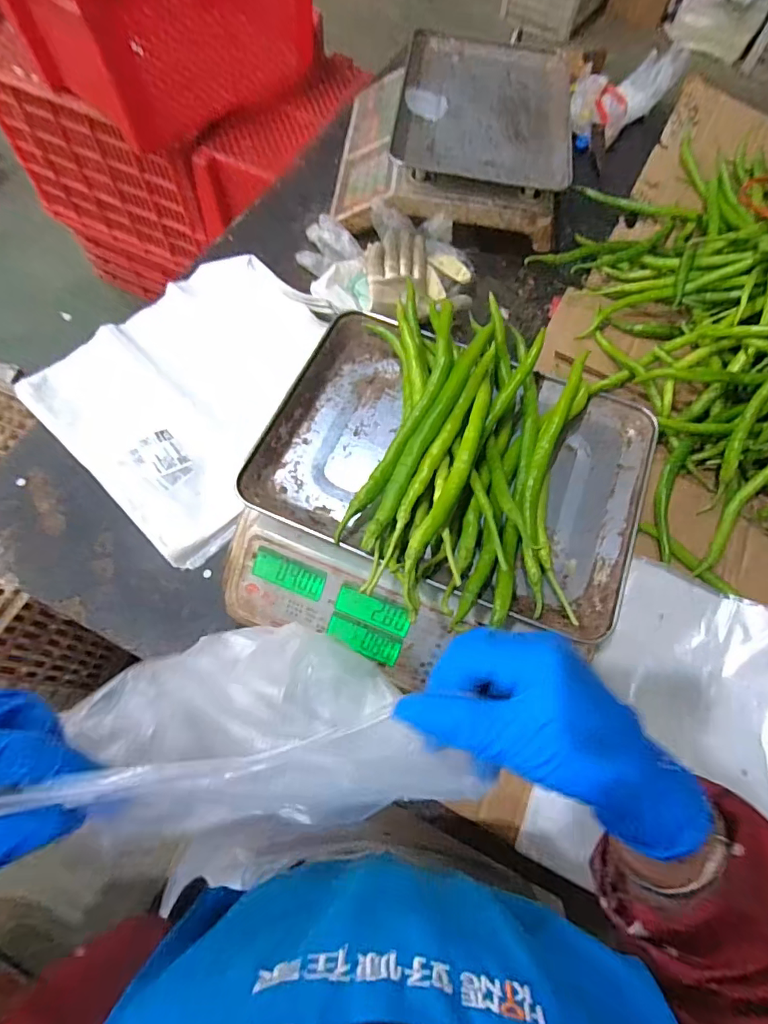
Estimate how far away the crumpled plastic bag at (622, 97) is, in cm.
83.1
